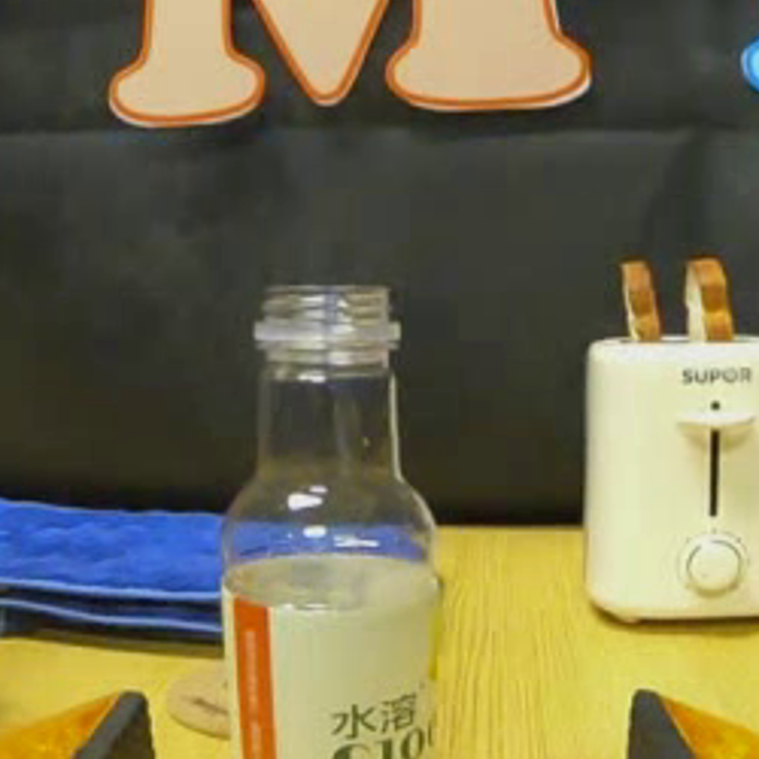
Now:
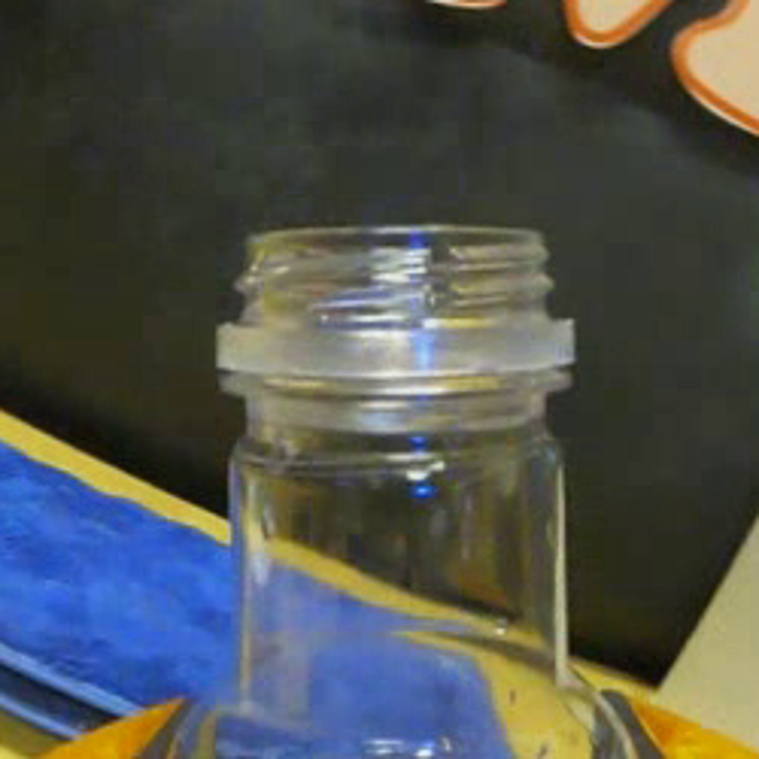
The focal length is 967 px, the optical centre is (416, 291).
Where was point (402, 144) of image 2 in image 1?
[242, 221]
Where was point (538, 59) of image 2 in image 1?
[301, 127]
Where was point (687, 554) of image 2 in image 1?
[582, 417]
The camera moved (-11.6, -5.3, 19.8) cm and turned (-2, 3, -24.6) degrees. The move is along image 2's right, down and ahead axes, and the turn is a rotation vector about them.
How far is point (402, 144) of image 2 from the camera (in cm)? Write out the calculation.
In image 1: (242, 221)
Lens distortion: too large to triangulate
Estimated depth ~ 50.8 cm
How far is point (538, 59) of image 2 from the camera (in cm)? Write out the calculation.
In image 1: (301, 127)
Lens distortion: too large to triangulate
Estimated depth ~ 49.8 cm
